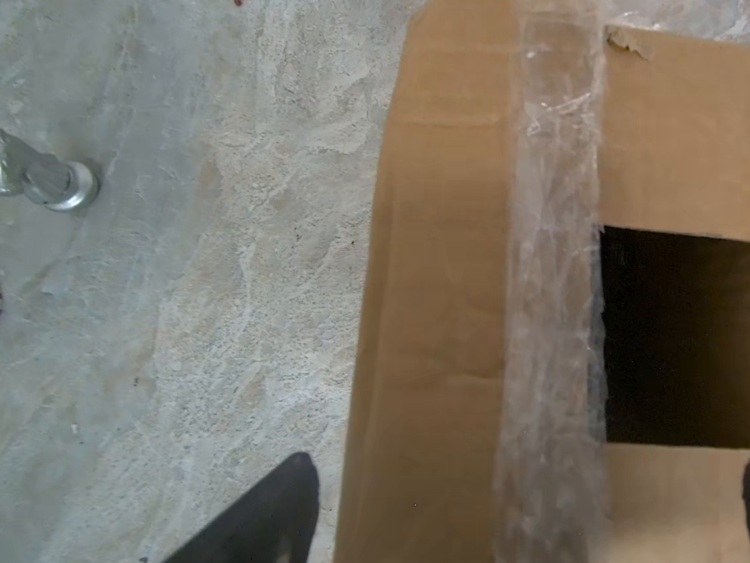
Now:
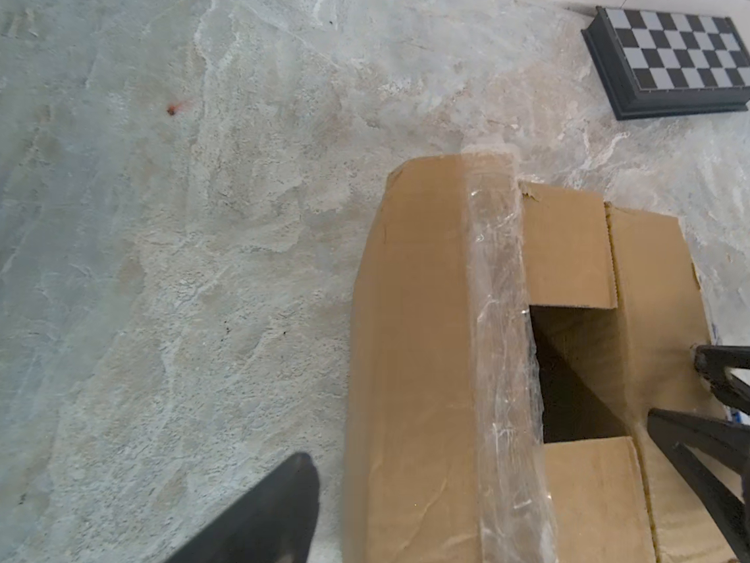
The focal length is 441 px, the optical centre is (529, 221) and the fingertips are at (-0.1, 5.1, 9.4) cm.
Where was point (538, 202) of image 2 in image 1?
[646, 62]
